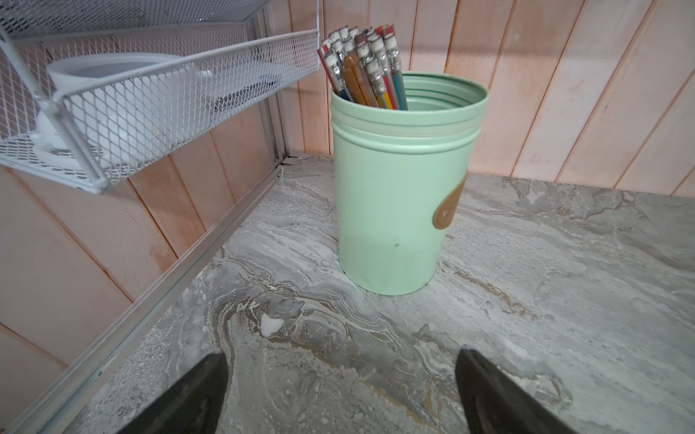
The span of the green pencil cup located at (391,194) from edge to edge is 10 cm.
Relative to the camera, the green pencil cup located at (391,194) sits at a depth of 17 cm.
